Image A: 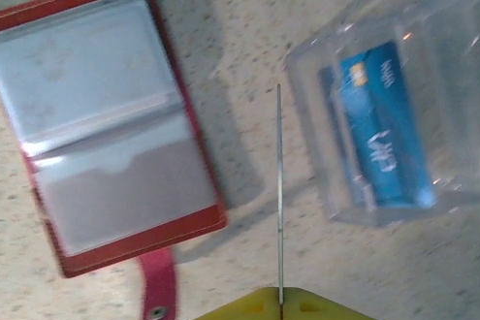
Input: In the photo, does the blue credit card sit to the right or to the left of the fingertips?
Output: right
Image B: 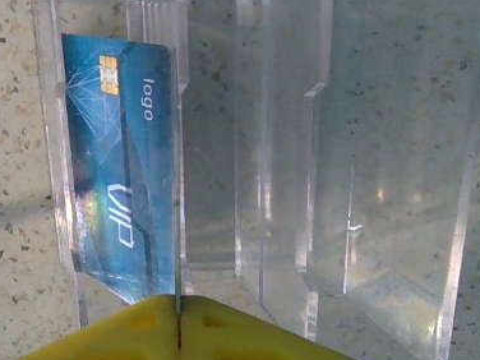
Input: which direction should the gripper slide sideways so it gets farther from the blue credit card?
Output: right
